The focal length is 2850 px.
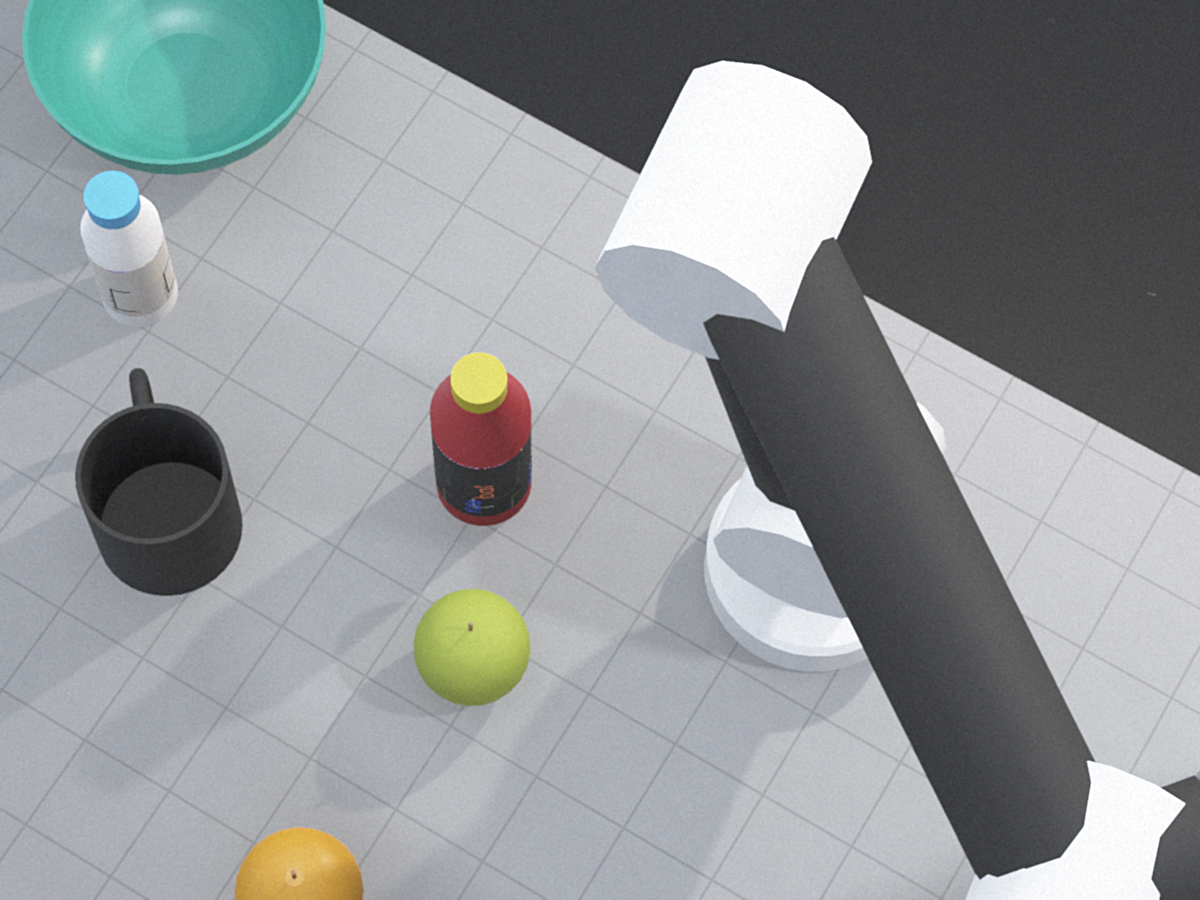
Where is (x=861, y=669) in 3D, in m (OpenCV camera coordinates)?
(0.148, 0.124, 1.614)

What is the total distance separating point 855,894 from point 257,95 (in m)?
0.61

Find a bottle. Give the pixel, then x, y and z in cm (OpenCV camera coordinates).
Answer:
(481, 441), at (-6.4, -0.5, 154.2)

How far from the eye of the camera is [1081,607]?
1631mm

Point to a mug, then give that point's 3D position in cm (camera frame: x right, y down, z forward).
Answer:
(159, 495), at (-25.4, 2.6, 164.3)

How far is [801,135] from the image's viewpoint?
4.137 feet

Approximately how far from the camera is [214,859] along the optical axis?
1.56 metres

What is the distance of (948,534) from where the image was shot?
1262 mm

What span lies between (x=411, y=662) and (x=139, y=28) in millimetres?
446

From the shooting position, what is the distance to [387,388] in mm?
1676

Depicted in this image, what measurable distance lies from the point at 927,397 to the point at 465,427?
0.30 metres

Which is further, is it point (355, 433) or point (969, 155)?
point (969, 155)

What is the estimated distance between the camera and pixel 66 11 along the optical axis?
1.73 meters

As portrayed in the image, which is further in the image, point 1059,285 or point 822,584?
point 1059,285

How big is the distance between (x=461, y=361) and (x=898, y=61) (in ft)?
4.22

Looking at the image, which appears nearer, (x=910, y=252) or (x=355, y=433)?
(x=355, y=433)

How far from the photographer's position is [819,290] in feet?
4.13

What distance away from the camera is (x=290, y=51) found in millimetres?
1739

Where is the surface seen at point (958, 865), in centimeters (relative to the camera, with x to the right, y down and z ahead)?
(19.8, 22.9, 157.1)
